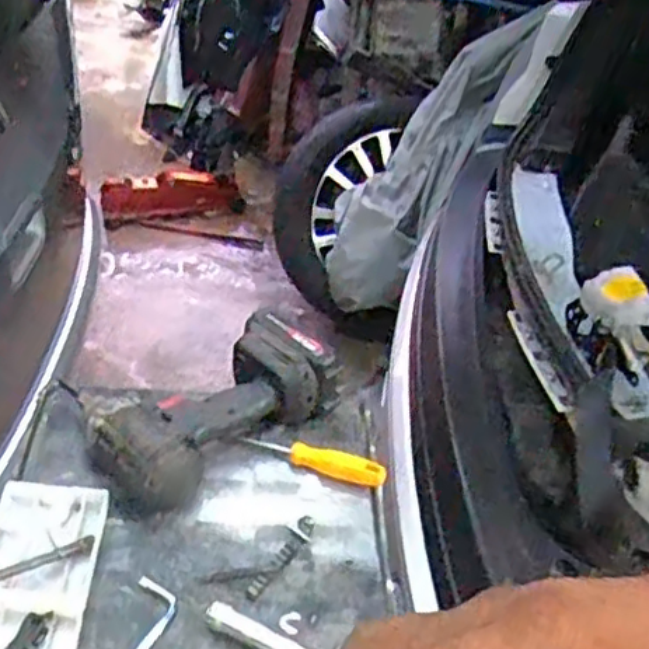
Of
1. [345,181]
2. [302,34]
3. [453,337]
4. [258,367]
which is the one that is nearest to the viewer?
[258,367]

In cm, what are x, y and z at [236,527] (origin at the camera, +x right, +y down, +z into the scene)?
(-7.6, 17.4, 68.8)

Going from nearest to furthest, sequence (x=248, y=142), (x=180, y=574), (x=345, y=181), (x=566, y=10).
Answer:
(x=180, y=574) < (x=566, y=10) < (x=345, y=181) < (x=248, y=142)

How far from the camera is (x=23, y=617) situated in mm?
589

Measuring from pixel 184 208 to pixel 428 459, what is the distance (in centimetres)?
147.7

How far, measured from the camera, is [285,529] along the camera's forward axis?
26.66 inches

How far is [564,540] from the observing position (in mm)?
1128

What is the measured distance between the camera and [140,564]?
2.132ft

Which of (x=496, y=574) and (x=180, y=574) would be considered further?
(x=496, y=574)

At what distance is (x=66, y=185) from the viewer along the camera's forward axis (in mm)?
2080

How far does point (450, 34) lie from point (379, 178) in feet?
1.48

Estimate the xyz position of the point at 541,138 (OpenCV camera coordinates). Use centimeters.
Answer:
(44.8, -38.4, 170.9)

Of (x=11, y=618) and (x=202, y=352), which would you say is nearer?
(x=11, y=618)

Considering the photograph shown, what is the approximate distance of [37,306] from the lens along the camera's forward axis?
4.879 feet

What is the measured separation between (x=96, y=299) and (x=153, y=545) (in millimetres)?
1580

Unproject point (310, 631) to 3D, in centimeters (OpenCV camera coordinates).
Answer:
(-1.1, 23.4, 61.0)

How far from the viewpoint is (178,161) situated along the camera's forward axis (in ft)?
9.38

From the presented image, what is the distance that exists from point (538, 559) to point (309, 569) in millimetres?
575

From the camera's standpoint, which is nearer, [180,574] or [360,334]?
[180,574]

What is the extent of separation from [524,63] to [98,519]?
1520 millimetres

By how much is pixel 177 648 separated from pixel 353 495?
0.21 meters

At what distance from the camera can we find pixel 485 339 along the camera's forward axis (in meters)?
1.45

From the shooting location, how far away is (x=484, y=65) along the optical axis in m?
1.88
